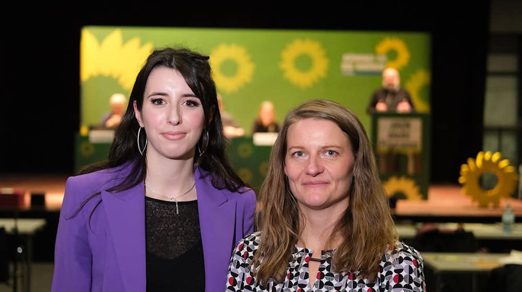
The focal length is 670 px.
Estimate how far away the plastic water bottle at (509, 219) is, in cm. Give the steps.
Edge pixels: (509, 203), (507, 233)
Physical span ≈ 23.7 cm
Span in the image = √((509 − 507)² + (233 − 203)²) = 30 px
Depth = focal length × physical span ÷ span in the image = 670 × 23.7 ÷ 30 = 529.3 cm
